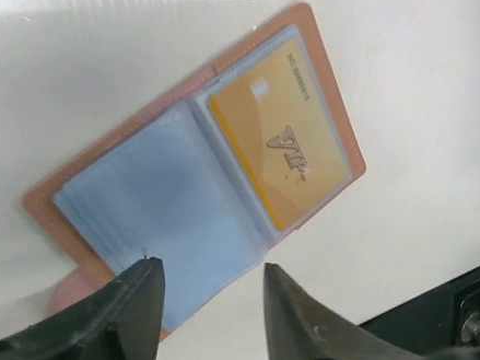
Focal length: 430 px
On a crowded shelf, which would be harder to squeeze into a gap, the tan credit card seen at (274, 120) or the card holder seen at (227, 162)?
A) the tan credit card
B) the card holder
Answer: B
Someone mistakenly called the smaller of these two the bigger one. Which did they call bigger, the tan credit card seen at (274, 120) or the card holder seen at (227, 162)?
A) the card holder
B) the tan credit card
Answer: B
